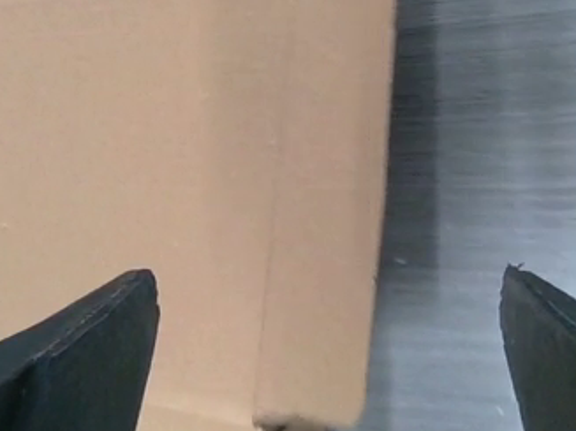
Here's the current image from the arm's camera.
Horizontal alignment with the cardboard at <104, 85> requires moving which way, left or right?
Left.
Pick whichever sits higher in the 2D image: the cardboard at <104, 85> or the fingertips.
The cardboard at <104, 85>.
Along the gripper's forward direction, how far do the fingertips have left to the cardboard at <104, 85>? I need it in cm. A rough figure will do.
About 15 centimetres.
